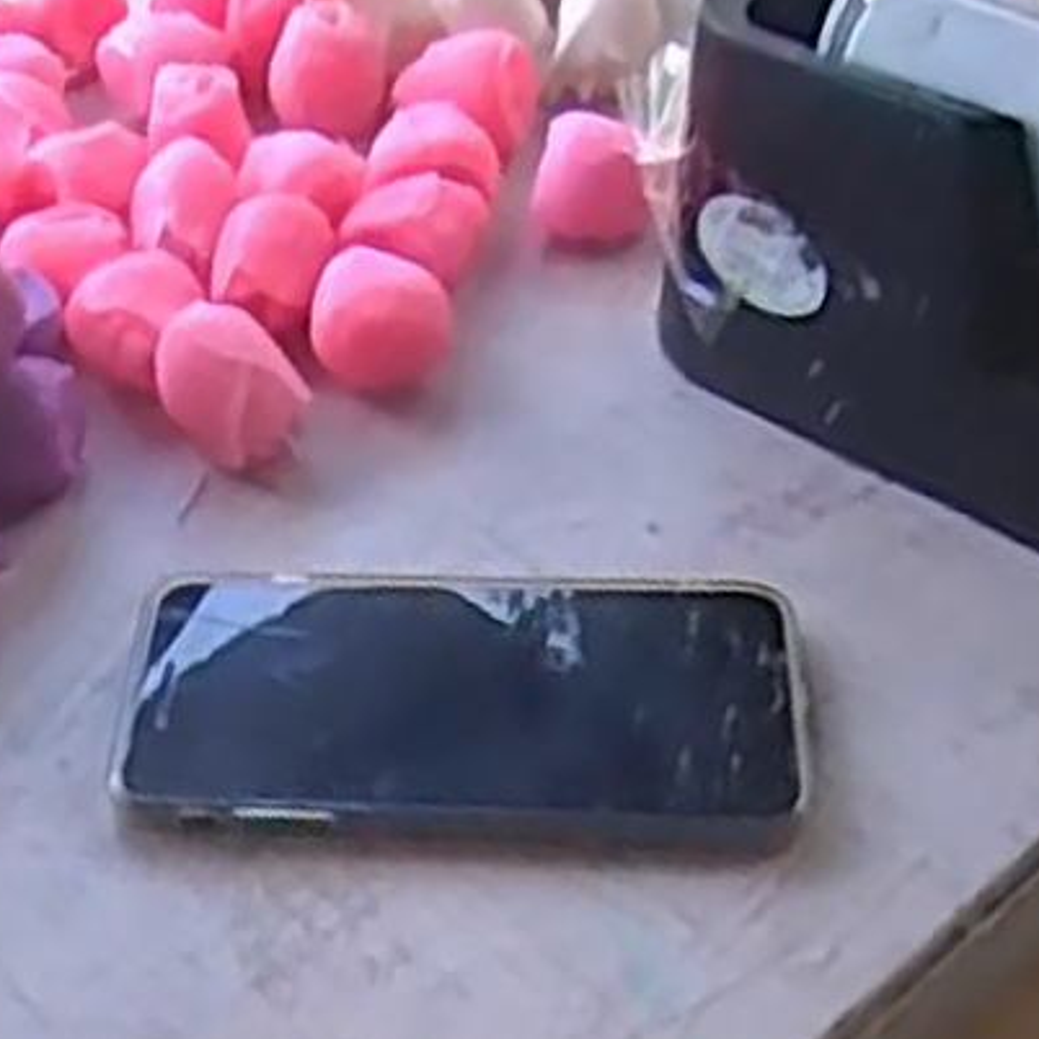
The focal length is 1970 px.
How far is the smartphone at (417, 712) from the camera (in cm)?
47.0
